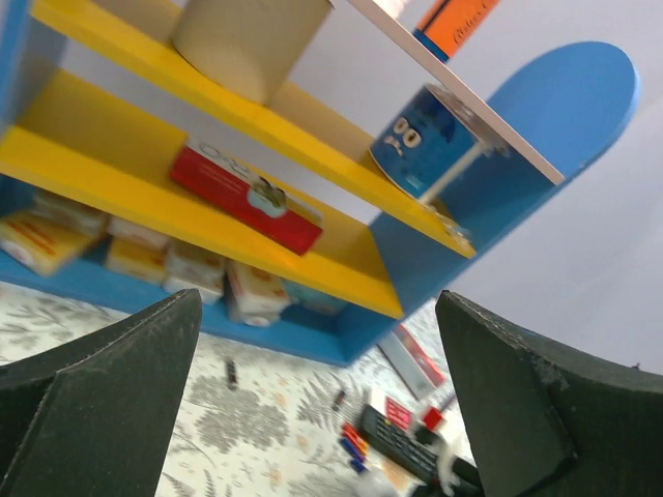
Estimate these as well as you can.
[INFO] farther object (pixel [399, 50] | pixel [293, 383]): Pixel [399, 50]
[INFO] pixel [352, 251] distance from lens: 0.606 metres
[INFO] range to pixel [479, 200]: 0.537 metres
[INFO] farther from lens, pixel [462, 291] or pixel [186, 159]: Pixel [462, 291]
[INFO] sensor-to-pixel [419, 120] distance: 0.456 metres
